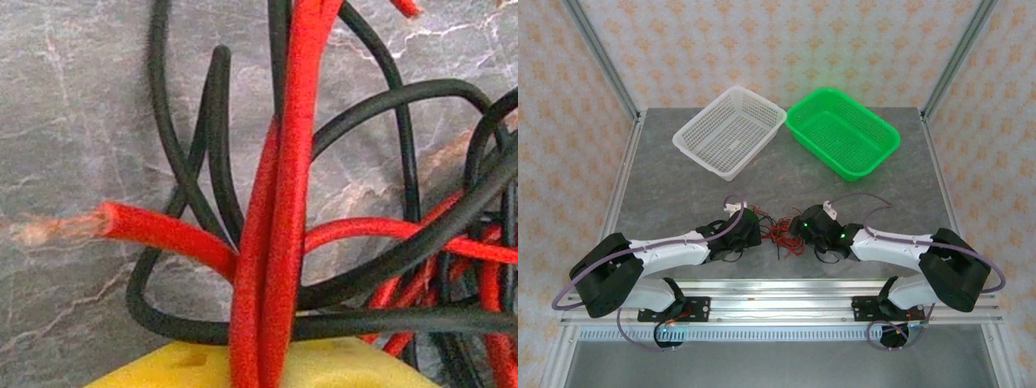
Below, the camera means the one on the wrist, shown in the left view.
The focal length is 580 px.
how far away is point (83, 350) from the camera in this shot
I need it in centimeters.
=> 11.3 cm.
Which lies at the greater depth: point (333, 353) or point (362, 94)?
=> Point (362, 94).
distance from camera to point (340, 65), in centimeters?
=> 13.4 cm.
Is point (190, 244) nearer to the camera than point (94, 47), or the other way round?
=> Point (190, 244).
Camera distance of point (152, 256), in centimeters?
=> 11.5 cm.
